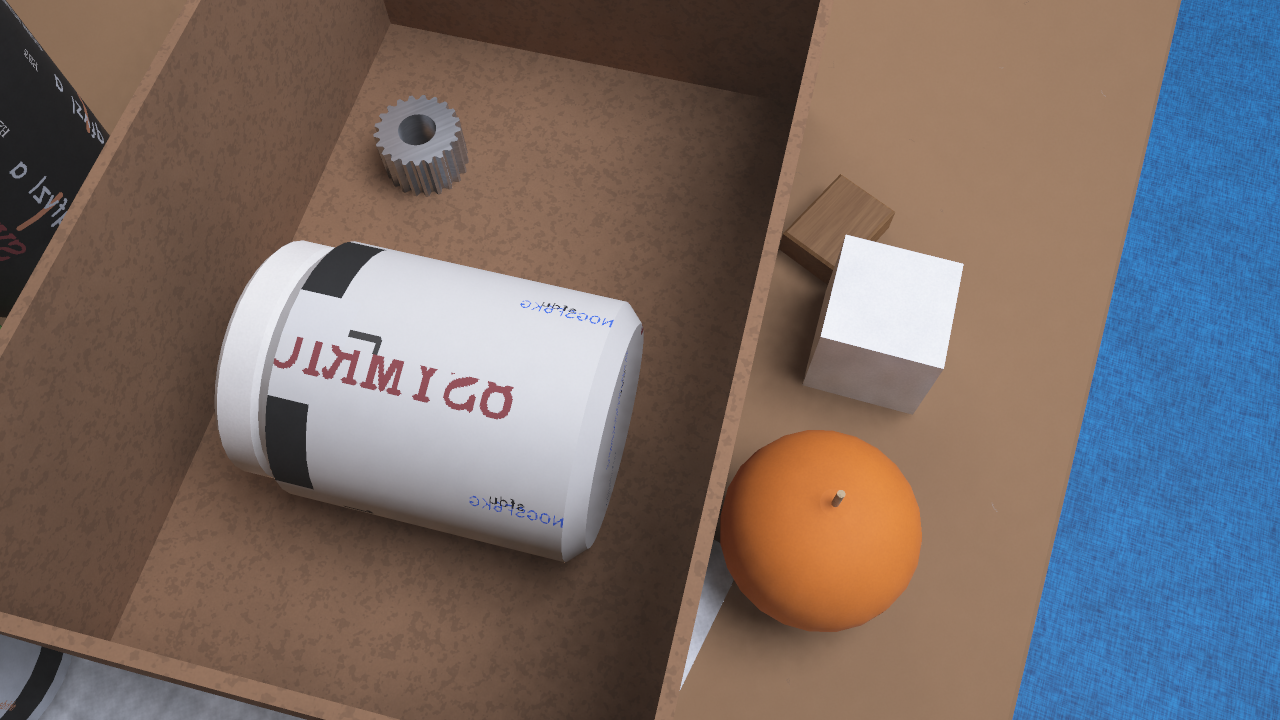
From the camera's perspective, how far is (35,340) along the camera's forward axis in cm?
28.4

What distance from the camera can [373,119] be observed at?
17.66 inches

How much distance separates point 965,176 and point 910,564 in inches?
7.68

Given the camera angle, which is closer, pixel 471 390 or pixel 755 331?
pixel 755 331

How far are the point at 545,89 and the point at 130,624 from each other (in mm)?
273

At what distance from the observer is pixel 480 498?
1.007 ft

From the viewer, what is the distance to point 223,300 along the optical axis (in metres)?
0.379

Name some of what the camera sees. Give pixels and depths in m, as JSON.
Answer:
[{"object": "gear", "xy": [428, 158], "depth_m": 0.413}]

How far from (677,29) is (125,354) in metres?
0.249

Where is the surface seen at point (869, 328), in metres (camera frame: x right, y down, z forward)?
(0.082, -0.011, 0.363)

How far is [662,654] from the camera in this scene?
354mm

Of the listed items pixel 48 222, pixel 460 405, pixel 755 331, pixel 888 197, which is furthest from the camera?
pixel 888 197

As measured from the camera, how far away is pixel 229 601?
36.1 centimetres

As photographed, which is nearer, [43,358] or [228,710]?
[43,358]

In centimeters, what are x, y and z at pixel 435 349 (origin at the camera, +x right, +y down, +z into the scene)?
(-6.1, -0.3, 30.4)

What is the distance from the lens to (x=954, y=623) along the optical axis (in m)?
0.363

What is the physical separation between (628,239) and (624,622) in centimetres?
15.7

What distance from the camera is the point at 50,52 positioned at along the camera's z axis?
47.0cm
